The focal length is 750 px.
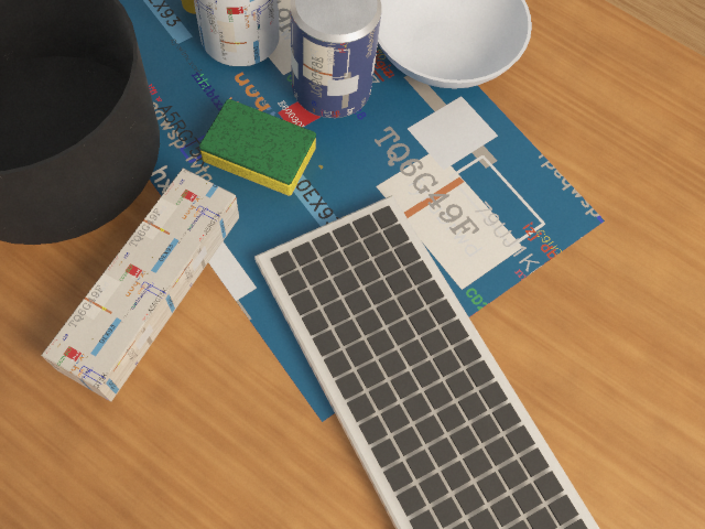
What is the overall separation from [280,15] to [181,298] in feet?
1.006

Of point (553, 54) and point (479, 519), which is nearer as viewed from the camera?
point (479, 519)

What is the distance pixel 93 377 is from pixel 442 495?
265mm

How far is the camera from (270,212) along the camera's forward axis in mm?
646

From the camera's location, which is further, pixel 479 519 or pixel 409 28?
pixel 409 28

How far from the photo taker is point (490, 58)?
715 mm

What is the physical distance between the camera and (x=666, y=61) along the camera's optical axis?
742 millimetres

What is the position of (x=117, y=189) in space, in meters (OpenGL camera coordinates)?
(-0.190, 0.061, -0.606)

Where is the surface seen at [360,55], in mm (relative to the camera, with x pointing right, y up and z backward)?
(7, 171, -615)

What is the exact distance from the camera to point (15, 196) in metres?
0.545

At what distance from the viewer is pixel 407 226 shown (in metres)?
0.632

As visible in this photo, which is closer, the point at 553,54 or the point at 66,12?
the point at 66,12

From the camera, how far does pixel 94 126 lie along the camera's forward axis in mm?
665

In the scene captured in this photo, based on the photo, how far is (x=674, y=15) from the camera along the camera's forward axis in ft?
5.310

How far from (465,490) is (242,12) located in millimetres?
426

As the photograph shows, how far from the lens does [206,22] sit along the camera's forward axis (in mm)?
658

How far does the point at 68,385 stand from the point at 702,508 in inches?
19.29

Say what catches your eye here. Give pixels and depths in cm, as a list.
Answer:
- sponge (258, 147): 64.2 cm
- can (334, 54): 60.4 cm
- bowl (454, 39): 73.0 cm
- box (143, 285): 56.8 cm
